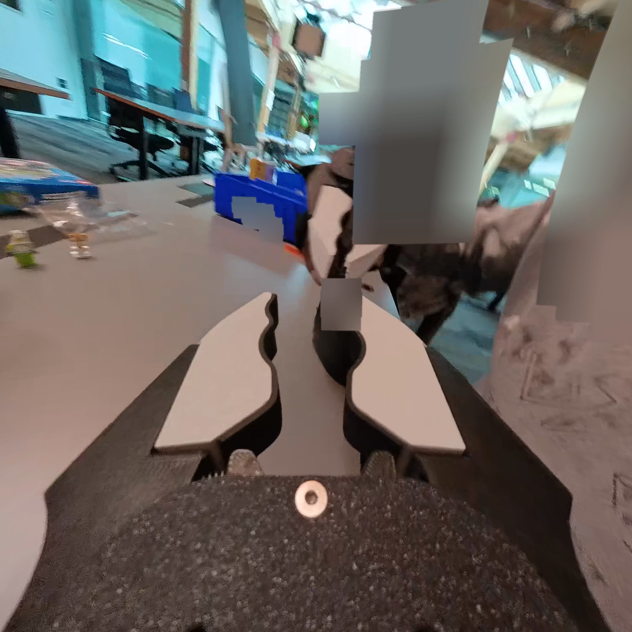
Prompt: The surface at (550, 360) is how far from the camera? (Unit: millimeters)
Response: 214 millimeters

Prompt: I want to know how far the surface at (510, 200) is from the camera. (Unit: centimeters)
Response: 465.0 centimeters

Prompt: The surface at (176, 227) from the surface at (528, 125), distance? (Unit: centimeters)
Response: 662.6 centimeters

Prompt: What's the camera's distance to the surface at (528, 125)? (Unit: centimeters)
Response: 470.9 centimeters

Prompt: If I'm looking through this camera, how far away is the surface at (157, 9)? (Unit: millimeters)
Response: 4552 millimeters

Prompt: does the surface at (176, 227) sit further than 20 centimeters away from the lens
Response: yes

